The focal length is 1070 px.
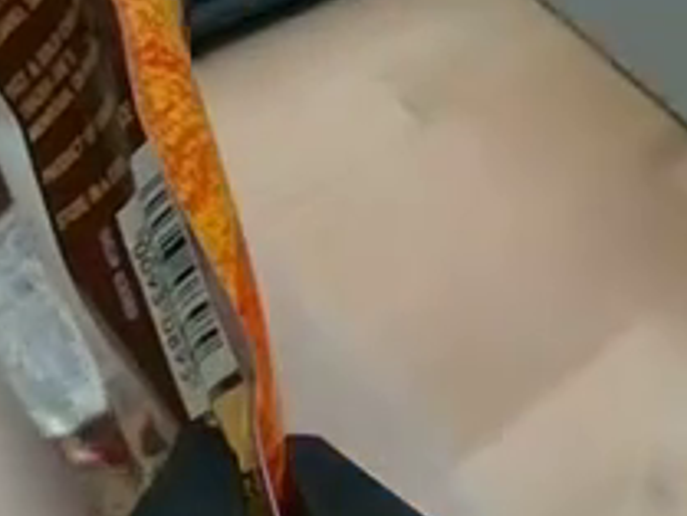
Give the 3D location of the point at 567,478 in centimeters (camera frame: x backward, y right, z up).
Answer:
(-31.6, 6.2, -6.3)

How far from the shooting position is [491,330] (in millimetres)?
339

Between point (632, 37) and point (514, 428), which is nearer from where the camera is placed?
point (514, 428)

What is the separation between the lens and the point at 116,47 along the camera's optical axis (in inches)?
4.53

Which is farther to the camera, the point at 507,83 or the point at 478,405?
the point at 507,83

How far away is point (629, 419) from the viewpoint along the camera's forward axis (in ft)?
1.103

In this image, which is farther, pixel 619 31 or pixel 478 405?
pixel 619 31

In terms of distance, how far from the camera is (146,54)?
11.5 centimetres

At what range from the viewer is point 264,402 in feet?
0.351

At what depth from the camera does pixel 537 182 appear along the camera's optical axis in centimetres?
38.5

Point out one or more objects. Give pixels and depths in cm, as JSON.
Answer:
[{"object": "orange-red printed packet", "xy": [113, 106], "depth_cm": 11.6}]

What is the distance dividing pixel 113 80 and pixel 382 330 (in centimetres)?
21.5

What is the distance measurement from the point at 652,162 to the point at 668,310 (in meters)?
0.066

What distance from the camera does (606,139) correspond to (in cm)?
41.0

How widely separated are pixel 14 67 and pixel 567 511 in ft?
0.749

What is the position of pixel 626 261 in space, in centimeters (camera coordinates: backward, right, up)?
(-37.6, 9.1, -0.2)

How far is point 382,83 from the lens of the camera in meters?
0.387

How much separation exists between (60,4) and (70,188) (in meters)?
0.021
